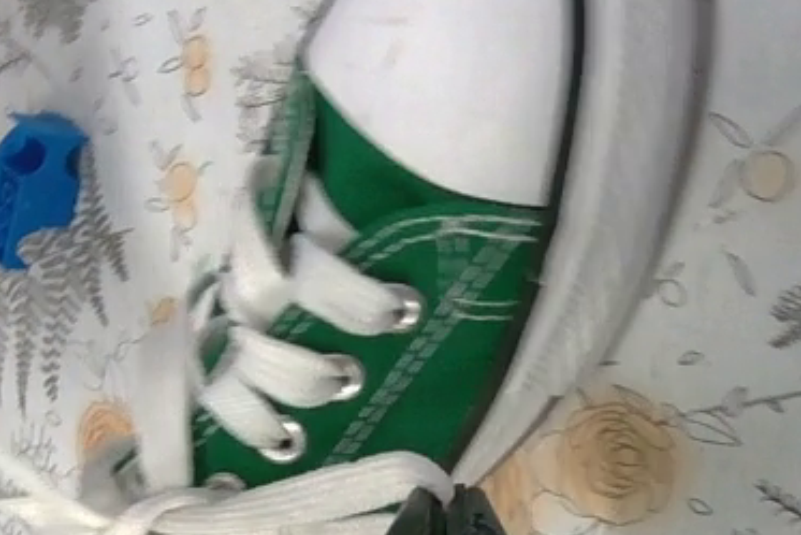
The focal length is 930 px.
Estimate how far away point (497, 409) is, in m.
0.18
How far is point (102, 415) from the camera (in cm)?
31.3
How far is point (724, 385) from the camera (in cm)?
18.2
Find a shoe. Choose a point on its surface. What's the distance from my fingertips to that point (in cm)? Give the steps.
Where the fingertips would meet: pixel (448, 509), depth ~ 14.9 cm
Shoe: pixel (415, 304), depth ~ 16.8 cm
Ahead = object depth - fingertip depth = 16.8 - 14.9 = 1.9 cm
Right of the fingertips ~ -0.6 cm
Down from the fingertips ~ -3.5 cm
Total distance = sqrt(ahead**2 + right**2 + down**2) = sqrt(1.9**2 + (-0.6)**2 + (-3.5)**2) = 4.0 cm
